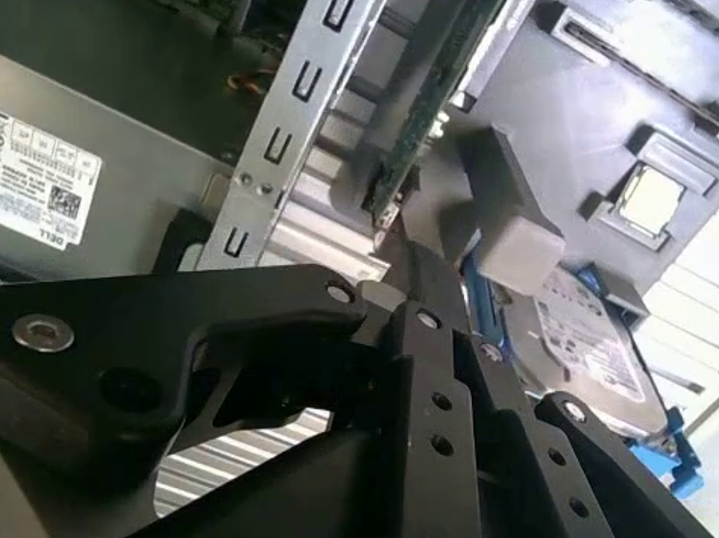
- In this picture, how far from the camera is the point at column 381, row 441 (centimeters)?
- 8.5 centimeters
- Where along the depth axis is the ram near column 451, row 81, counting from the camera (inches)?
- 10.5 inches
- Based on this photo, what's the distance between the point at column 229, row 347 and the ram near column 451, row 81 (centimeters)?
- 20.6 centimeters
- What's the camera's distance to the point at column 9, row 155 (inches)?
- 8.4 inches
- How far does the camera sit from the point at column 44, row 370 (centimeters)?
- 6.9 centimeters
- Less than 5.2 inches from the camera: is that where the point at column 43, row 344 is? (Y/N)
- Y
